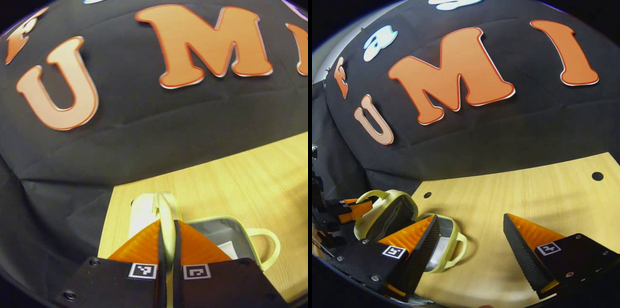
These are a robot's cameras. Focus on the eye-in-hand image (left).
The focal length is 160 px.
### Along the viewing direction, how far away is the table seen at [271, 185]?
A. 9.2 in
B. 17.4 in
B

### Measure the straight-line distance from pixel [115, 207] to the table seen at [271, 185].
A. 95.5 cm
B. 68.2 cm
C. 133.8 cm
B

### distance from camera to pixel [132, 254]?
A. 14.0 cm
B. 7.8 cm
B

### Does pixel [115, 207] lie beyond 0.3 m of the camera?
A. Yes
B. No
A

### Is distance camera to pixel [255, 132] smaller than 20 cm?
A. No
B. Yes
A

